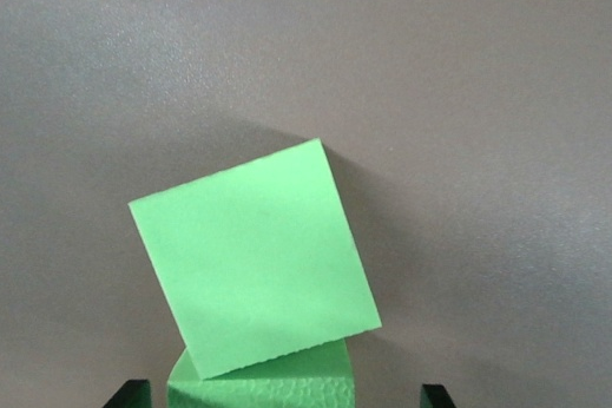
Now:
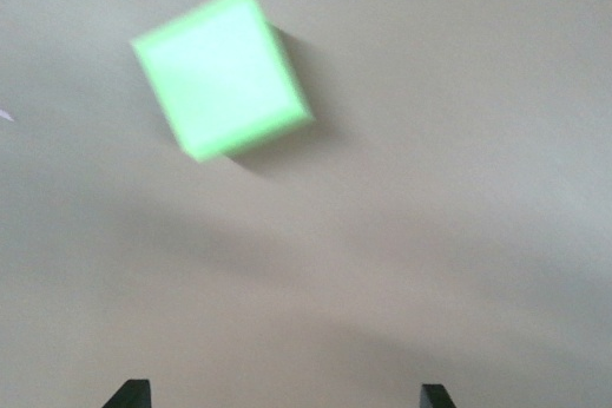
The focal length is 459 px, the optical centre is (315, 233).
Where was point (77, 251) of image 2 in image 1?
out of view
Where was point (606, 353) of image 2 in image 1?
out of view
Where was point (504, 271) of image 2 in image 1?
out of view
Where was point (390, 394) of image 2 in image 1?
out of view
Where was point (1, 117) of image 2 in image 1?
out of view
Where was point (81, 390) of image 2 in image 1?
out of view
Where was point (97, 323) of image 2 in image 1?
out of view
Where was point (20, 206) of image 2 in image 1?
out of view
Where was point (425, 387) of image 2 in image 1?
on the gripper
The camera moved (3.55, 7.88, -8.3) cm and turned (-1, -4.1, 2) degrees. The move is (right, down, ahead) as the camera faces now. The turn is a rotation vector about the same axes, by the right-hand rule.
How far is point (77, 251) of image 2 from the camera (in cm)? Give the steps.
Match in image 1: out of view, so can't triangulate
Depth by eye ≈ 30.6 cm
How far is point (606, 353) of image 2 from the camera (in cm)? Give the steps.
Match in image 1: out of view, so can't triangulate
Depth by eye ≈ 28.8 cm
